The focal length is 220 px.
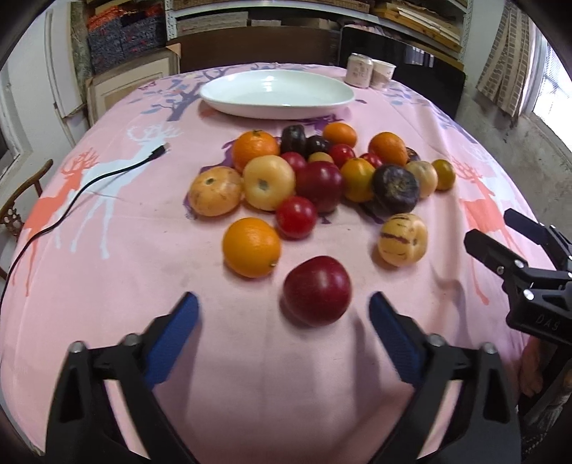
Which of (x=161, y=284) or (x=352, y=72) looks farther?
(x=352, y=72)

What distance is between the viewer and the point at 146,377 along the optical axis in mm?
51

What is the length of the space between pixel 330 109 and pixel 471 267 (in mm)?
247

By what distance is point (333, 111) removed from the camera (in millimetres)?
258

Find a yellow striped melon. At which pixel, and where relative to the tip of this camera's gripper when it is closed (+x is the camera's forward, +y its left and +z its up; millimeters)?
(402, 238), offset (-2, -78, 33)

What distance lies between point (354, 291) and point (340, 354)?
0.145ft

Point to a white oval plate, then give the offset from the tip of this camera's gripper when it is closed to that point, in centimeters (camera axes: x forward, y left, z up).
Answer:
(277, 92), offset (21.4, 1.1, 29.9)

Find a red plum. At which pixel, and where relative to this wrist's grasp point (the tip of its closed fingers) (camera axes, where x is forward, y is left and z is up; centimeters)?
(316,289), offset (-2.6, -1.7, 0.8)

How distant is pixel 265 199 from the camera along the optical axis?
0.16 metres

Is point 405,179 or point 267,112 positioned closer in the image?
point 405,179

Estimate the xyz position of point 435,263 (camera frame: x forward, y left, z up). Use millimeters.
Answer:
(154, -130, -24)

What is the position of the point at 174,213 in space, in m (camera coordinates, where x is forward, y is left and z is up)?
(0.171, 0.092, 0.019)

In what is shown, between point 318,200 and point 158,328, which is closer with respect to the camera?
point 158,328

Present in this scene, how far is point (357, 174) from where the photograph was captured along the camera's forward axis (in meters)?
0.17

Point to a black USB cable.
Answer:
[89, 181]

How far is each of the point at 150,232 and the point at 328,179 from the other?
5.82 inches

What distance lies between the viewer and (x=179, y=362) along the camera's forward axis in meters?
0.10

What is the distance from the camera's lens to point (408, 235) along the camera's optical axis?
12.8 cm

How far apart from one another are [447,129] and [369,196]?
0.39 meters

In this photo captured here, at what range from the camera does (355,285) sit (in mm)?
142

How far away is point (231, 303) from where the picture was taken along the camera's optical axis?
0.430 feet
